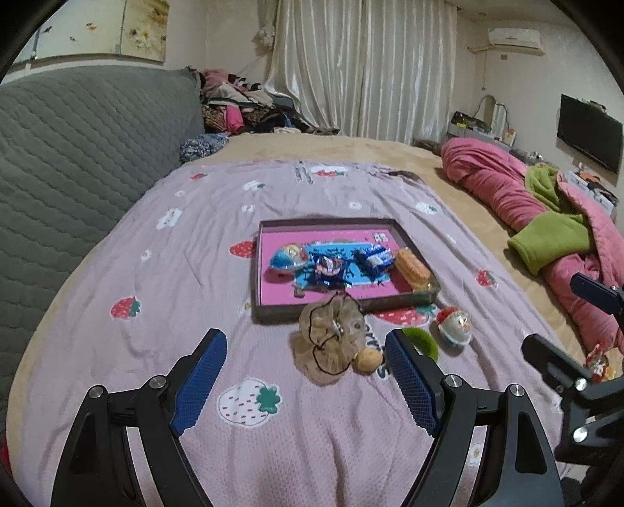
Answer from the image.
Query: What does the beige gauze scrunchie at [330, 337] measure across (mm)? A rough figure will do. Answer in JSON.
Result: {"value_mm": 114}
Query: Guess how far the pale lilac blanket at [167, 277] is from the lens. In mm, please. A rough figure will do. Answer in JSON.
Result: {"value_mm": 384}
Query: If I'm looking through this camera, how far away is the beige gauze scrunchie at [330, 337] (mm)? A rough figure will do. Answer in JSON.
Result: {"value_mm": 295}
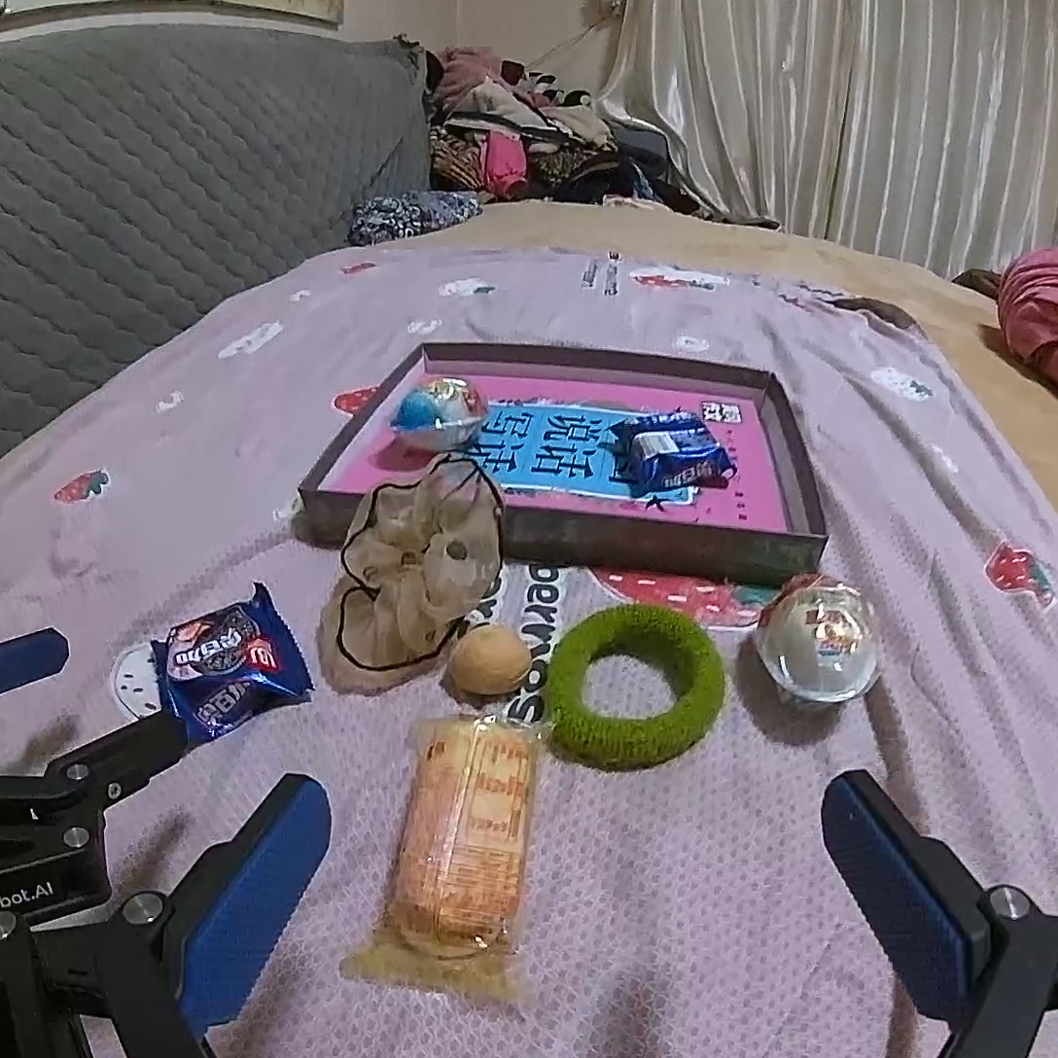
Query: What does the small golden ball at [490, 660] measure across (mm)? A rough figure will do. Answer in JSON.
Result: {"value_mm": 33}
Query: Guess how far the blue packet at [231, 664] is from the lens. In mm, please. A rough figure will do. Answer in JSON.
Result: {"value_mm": 229}
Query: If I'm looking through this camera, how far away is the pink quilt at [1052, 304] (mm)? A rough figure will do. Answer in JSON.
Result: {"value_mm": 594}
